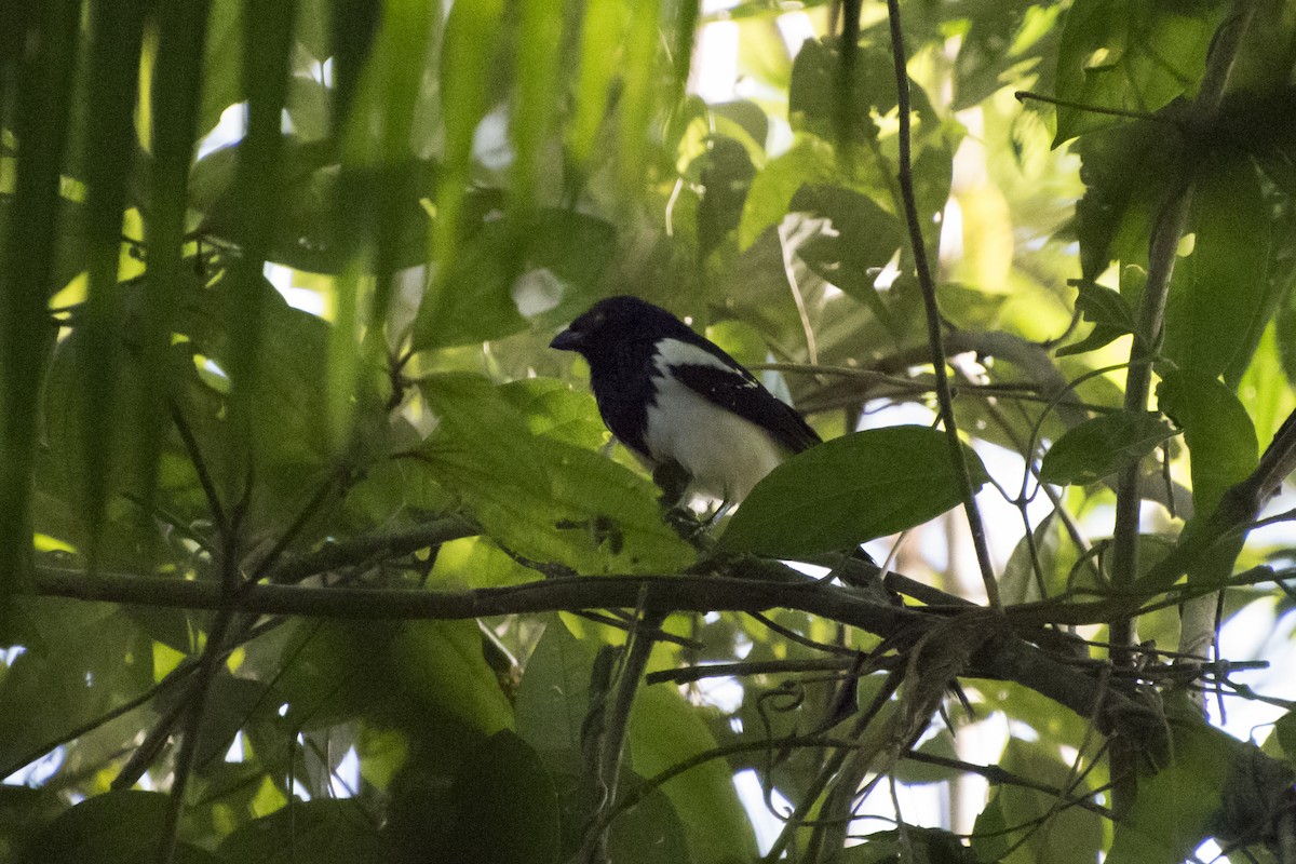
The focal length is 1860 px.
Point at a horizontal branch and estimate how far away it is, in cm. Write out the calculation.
Position in the image: (629, 592)
Edges: (38, 569), (1158, 725)
Size in the image = sqrt((1158 - 38)**2 + (725 - 569)**2) = 1131 px
Actual size ~ 63.6 cm
Depth = focal length * actual size / size in the image = 1860 * 63.6 / 1131 = 104.6 cm
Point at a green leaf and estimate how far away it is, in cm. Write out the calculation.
Position in the image: (544, 487)
Edges: (422, 383), (676, 567)
Size in the image = sqrt((676 - 422)**2 + (567 - 383)**2) = 314 px
Actual size ~ 17.5 cm
Depth = focal length * actual size / size in the image = 1860 * 17.5 / 314 = 103.7 cm
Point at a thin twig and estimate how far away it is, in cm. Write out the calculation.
Position in the image: (1090, 108)
Edges: (1012, 93), (1177, 123)
Size in the image = sqrt((1177 - 1012)**2 + (123 - 93)**2) = 168 px
Actual size ~ 8.7 cm
Depth = focal length * actual size / size in the image = 1860 * 8.7 / 168 = 96.3 cm
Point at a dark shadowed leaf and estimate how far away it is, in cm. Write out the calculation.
Position in the image: (850, 494)
Edges: (720, 538), (974, 455)
Size in the image = sqrt((974 - 720)**2 + (538 - 455)**2) = 267 px
Actual size ~ 14.1 cm
Depth = focal length * actual size / size in the image = 1860 * 14.1 / 267 = 98.2 cm
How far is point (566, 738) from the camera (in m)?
1.130
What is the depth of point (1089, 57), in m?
0.998
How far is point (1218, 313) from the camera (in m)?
1.060
